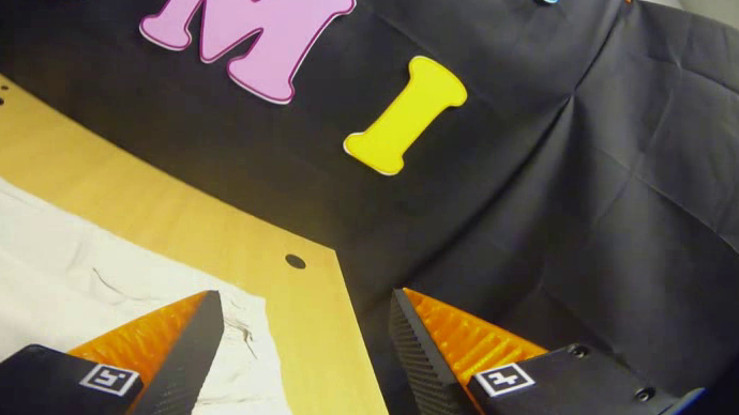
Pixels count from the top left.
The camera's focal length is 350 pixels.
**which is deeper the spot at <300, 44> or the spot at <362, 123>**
spot at <362, 123>

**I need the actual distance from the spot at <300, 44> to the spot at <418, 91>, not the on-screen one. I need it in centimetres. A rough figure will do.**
29

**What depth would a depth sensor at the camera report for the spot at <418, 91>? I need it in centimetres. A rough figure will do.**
73

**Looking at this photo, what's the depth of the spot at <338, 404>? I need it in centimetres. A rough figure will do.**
46

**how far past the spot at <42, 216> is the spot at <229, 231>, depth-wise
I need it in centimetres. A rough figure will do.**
36

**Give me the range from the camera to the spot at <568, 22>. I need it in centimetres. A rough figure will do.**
70

